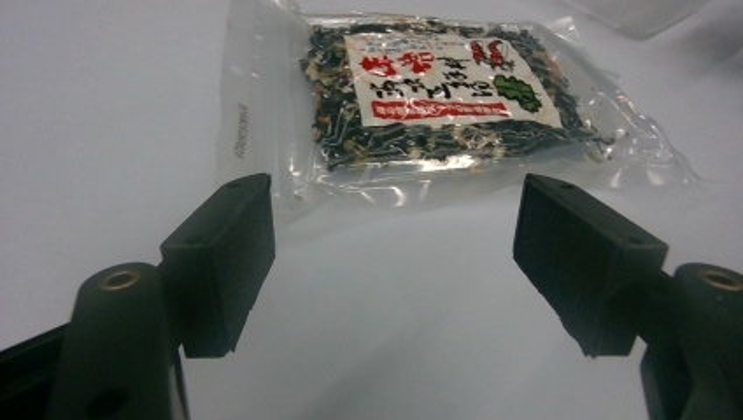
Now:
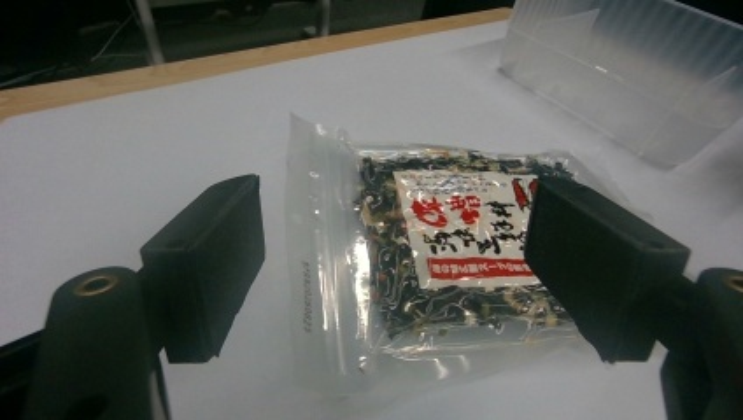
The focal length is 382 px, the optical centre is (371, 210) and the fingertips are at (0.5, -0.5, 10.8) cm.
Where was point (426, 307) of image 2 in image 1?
[368, 141]
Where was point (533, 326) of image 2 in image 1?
[479, 158]
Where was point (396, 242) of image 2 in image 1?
[341, 91]
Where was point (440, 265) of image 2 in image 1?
[385, 107]
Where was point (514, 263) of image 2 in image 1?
[464, 106]
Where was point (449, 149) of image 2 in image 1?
[405, 16]
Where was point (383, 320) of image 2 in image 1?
[322, 156]
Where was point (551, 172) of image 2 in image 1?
[515, 38]
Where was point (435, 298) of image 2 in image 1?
[378, 134]
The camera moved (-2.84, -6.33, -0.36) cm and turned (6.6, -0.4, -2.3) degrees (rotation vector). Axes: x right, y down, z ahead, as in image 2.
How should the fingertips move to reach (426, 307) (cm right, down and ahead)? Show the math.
Same point in image 1: (368, 141)
Lens distortion: small
Without the rotation = (368, 141) rotated by (-6.6, 0.4, 2.3) degrees = (373, 186)
Shift in y = 186 - 307 = -121 px
Pixels from centre = 186 - 210 = -24 px
Depth = (focal length · move down - pixels from centre · move ahead) / shift = (382 · (-6.33) - (-24) · (-0.36)) / (-121) = (-2418.06 - 8.64) / (-121) = -2426.7 / (-121) = 20.1 cm
Right of the camera = (x - centre x) · depth / focal length = (426 - 371) · 20.1 / 382 = 2.9 cm
Down from the camera = (y - centre y) · depth / focal length = (307 - 210) · 20.1 / 382 = 5.1 cm
Offset = (right, down, depth) - fingertips = (2.9, 5.1, 20.1) - (0.5, -0.5, 10.8) = (2.4, 5.6, 9.3) cm
Between the fingers? no
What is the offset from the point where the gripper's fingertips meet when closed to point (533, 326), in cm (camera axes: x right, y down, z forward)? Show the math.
Same point in image 1: (479, 158)
Lens distortion: small
Without the rotation = (479, 158) rotated by (-6.6, 0.4, 2.3) degrees = (482, 207)
Shift in y = 207 - 326 = -119 px
Pixels from centre = 207 - 210 = -3 px
Depth = (focal length · move down - pixels from centre · move ahead) / shift = (382 · (-6.33) - (-3) · (-0.36)) / (-119) = (-2418.06 - 1.08) / (-119) = -2419.14 / (-119) = 20.3 cm
Right of the camera = (x - centre x) · depth / focal length = (533 - 371) · 20.3 / 382 = 8.6 cm
Down from the camera = (y - centre y) · depth / focal length = (326 - 210) · 20.3 / 382 = 6.2 cm
Offset = (right, down, depth) - fingertips = (8.6, 6.2, 20.3) - (0.5, -0.5, 10.8) = (8.1, 6.7, 9.5) cm
Between the fingers? no
